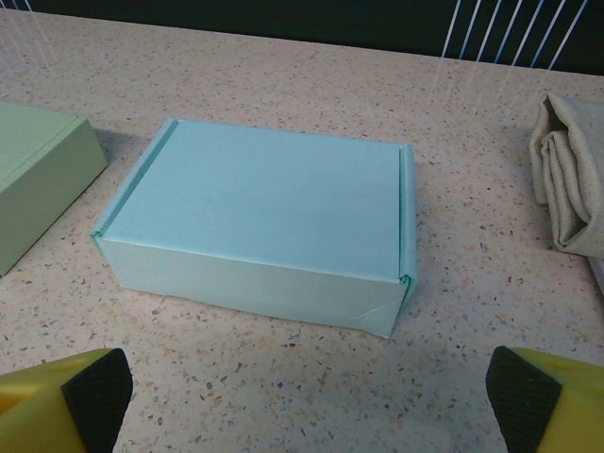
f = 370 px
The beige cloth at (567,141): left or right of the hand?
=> right
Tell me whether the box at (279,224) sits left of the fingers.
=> yes
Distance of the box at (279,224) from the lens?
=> approximately 180 mm
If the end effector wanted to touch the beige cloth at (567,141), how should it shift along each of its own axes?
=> right: 151 mm, up: 25 mm, forward: 146 mm
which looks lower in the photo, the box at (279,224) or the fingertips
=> the fingertips
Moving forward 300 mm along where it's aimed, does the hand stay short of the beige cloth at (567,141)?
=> no
